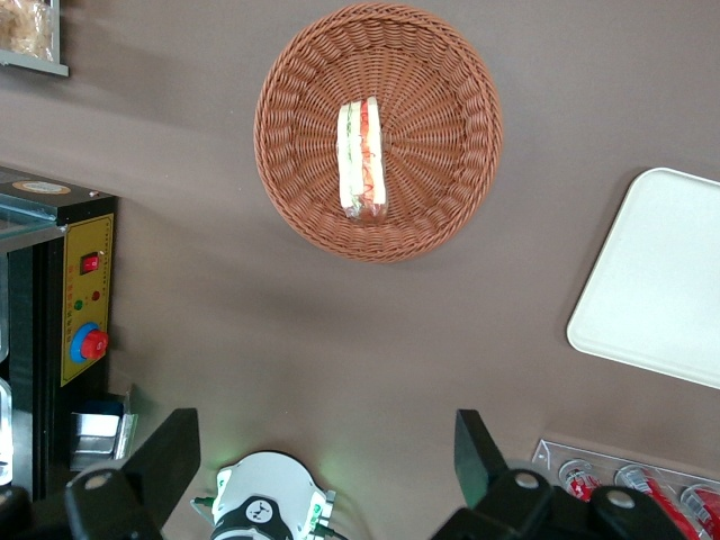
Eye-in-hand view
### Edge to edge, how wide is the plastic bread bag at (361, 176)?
Approximately 49 mm.

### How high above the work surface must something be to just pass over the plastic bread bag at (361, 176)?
Approximately 127 mm.

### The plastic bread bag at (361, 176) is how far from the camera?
Approximately 475 mm.

